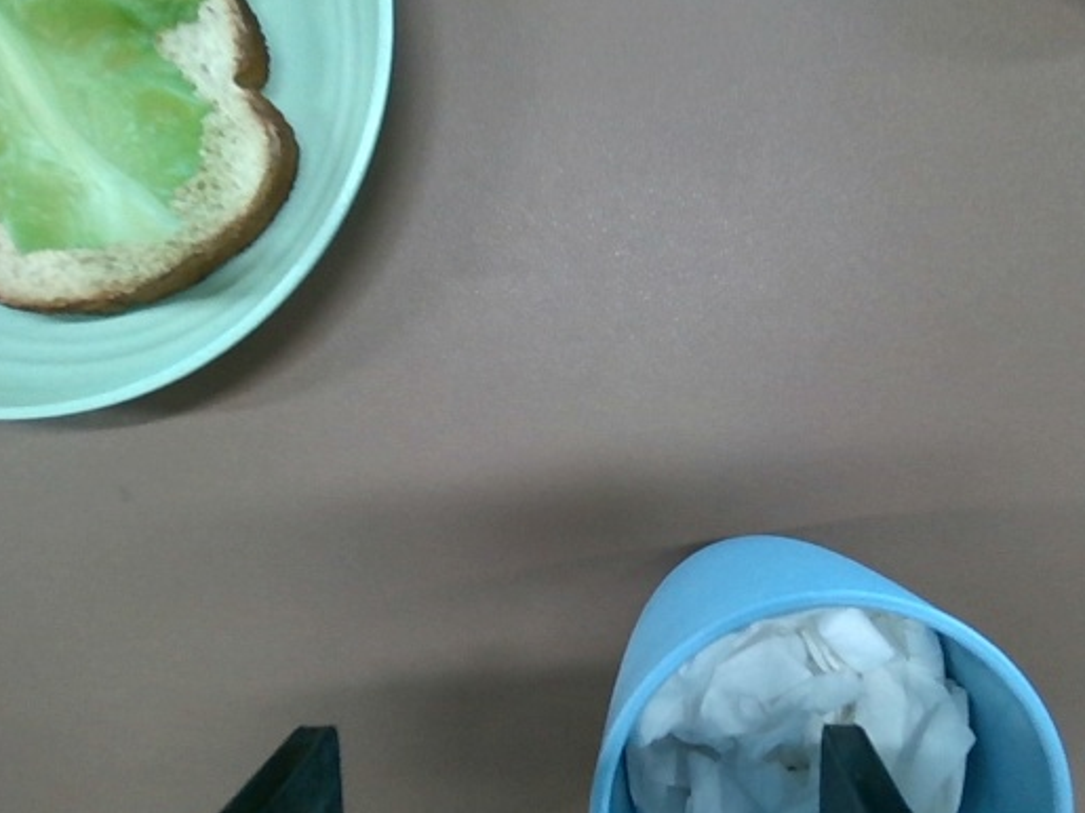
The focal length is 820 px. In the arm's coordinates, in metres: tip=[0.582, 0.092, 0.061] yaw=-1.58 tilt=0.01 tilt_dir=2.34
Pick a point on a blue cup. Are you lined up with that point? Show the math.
Blue cup: at (1018, 799)
Going straight down, the gripper lands at: (600, 628)
Offset right in the picture ≈ 0.078 m
Offset up in the picture ≈ -0.003 m
Picture right, in the arm's axes = (cos(yaw), sin(yaw)) = (cos(-1.58), sin(-1.58)) = (-0.009, -1.000)
Picture up, in the arm's axes = (-sin(yaw), cos(yaw)) = (1.000, -0.009)
Move = offset right · picture right + offset up · picture up = 0.078 · (-0.009, -1.000) + (-0.003) · (1.000, -0.009) = (-0.004, -0.078) m
Goal = tip + move = (0.582, 0.092) + (-0.004, -0.078) = (0.578, 0.014) m
Distance to move = √((-0.004)² + (-0.078)²) = 0.078 m
Lined up (within 0.02 m)? 0.078 ≥ 0.02, so no
